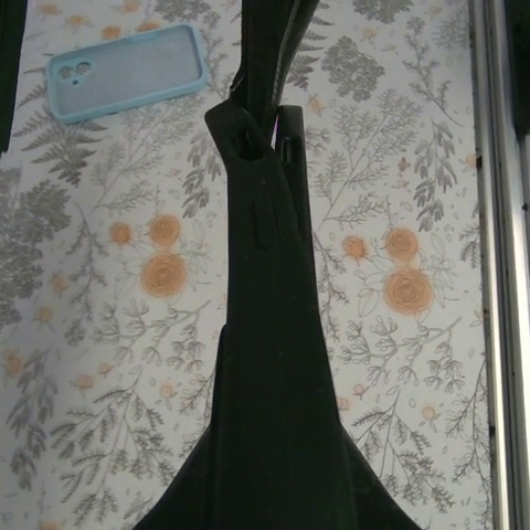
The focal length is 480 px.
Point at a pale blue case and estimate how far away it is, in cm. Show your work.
Position in the image: (122, 74)
Opposite edges: (47, 93), (203, 53)
Size in the image = √((203 - 47)² + (93 - 53)²) = 161 px
Actual size ≈ 15.7 cm
Depth = focal length · actual size / size in the image = 480 · 15.7 / 161 = 46.8 cm
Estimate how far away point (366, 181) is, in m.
0.42
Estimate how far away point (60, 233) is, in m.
0.42
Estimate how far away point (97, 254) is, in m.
0.41
